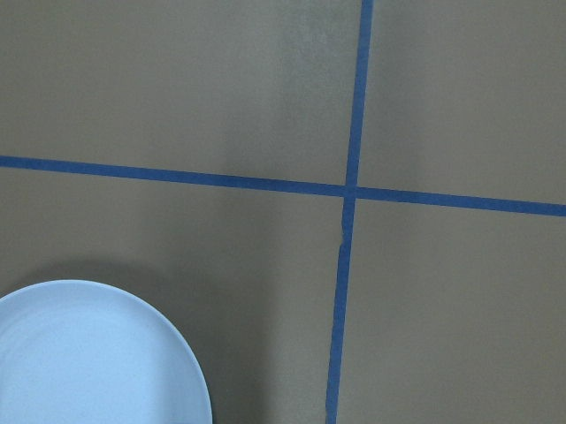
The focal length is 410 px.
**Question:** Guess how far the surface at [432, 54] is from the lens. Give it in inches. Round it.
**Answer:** Somewhere near 14 in.

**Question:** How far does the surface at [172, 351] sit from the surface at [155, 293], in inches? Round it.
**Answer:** About 2 in apart.

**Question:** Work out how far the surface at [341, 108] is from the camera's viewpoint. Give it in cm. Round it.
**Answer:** Roughly 35 cm from the viewpoint.

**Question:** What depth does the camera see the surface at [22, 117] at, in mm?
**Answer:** Close to 361 mm.

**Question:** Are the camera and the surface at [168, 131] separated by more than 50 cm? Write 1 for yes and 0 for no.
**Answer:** 0

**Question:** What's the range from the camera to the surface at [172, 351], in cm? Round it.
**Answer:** Close to 33 cm.

